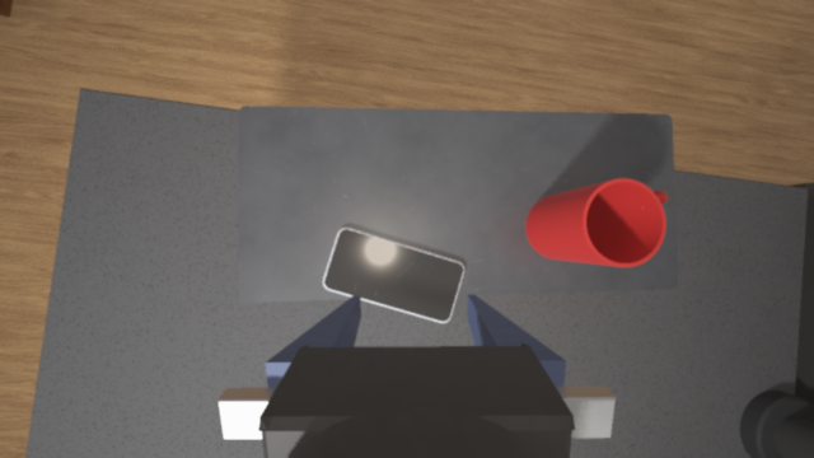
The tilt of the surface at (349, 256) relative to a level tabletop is 0°.
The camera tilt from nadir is 6°.
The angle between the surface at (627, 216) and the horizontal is 90°.
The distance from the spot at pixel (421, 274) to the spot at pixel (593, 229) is 0.196 meters.
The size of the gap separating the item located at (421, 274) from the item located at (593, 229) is 0.081 meters.
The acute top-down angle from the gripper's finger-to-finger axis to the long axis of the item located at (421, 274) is 18°.
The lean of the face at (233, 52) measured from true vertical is 90°.
